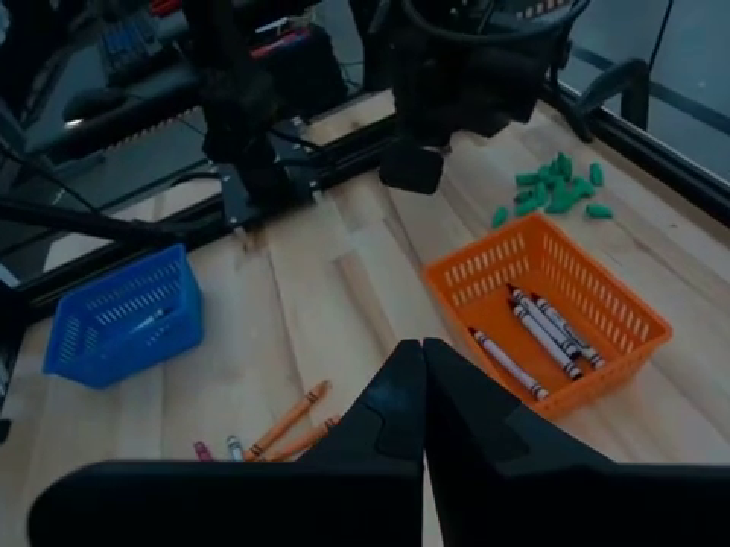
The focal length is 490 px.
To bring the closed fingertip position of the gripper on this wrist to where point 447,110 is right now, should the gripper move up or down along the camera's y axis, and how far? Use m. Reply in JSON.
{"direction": "up", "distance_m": 0.165}

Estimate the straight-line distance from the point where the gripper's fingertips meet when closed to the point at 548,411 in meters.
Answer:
0.251

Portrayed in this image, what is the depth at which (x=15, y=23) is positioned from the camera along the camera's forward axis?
12.354 ft

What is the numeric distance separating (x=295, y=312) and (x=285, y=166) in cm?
21.3

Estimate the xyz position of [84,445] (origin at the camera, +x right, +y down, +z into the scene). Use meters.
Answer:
(-0.266, 0.163, 0.467)

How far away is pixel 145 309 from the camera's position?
572 millimetres

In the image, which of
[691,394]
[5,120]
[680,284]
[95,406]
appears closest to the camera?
[691,394]

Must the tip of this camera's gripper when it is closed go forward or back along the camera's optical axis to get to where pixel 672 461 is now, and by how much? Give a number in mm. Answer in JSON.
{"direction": "forward", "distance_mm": 199}

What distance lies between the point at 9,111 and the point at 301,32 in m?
2.328

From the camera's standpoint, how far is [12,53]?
144.07 inches

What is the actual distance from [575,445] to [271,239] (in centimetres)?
55.9

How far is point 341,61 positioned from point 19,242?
75.30 inches

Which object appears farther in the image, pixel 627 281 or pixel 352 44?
pixel 352 44

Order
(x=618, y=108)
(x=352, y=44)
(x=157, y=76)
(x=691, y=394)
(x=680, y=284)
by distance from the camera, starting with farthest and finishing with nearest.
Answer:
(x=352, y=44), (x=157, y=76), (x=618, y=108), (x=680, y=284), (x=691, y=394)

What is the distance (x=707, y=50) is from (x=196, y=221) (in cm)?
240.1

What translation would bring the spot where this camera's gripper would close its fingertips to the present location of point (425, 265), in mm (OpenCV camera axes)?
(48, -27, 383)

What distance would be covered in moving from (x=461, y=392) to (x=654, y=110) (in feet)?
7.478

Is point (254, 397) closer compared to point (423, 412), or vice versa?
point (423, 412)

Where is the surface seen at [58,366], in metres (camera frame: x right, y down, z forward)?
(-0.293, 0.089, 0.472)

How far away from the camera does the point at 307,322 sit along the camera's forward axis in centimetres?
48.7

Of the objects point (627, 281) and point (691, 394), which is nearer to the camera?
point (691, 394)

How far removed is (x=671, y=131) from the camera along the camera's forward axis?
1.829m

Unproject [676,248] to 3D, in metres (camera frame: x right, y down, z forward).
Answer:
(0.263, -0.021, 0.415)

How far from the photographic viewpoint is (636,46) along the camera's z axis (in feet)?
7.577

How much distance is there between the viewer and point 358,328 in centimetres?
46.1

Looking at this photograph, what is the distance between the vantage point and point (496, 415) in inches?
2.78

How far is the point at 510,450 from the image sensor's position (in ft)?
0.200
